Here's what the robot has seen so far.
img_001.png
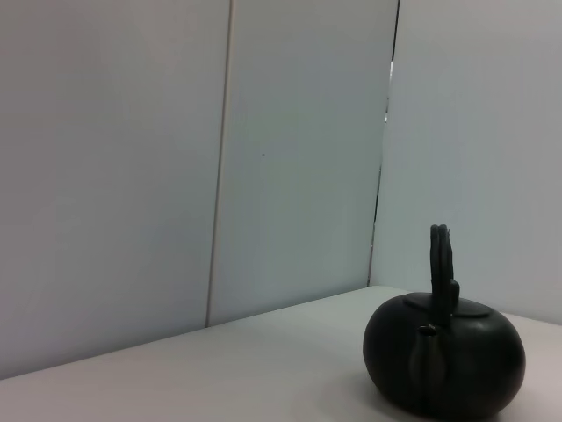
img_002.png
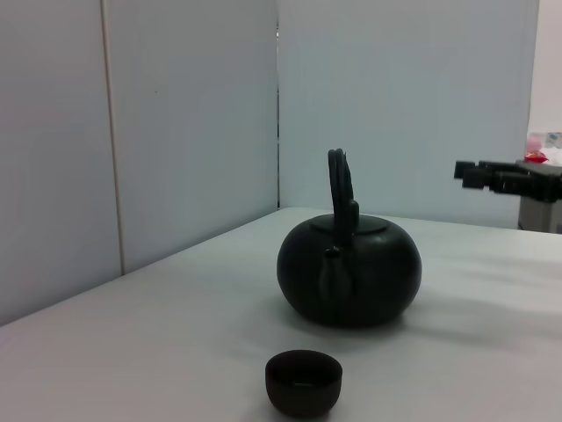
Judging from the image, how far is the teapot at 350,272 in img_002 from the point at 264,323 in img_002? 4.1 in
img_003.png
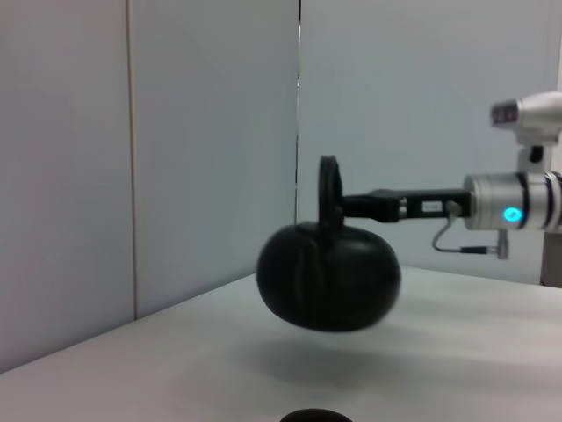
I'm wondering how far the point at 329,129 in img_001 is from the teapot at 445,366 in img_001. 17.9 in
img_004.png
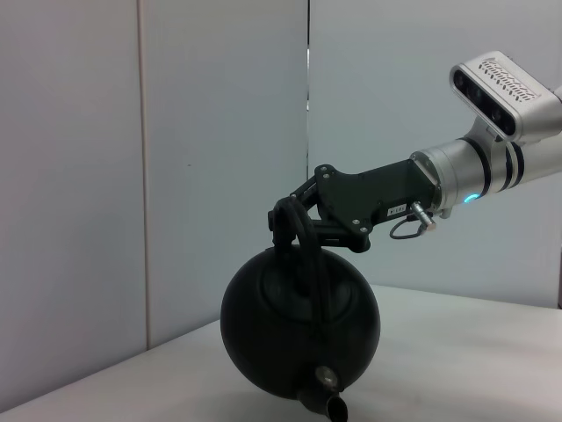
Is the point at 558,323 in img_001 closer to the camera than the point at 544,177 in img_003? no
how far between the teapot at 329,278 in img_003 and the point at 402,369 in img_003 6.2 in
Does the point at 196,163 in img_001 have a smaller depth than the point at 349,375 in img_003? no
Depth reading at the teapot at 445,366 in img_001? 15.6 in
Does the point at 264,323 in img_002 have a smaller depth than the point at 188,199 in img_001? yes
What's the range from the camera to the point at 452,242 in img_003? 33.3 in
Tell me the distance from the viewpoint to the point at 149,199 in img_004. 23.6 in
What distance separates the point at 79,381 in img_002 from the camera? 15.7 in
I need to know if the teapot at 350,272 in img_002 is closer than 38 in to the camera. yes
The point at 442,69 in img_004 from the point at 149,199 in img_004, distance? 19.2 in
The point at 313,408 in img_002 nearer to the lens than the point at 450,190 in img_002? yes
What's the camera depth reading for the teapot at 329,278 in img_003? 15.4 in
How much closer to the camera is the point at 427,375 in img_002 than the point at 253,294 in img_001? 11.7 in
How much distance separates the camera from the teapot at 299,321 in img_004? 14.4 in
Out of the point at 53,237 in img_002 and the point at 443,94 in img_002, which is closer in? the point at 53,237 in img_002
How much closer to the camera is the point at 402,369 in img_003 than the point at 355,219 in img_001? 15.3 in
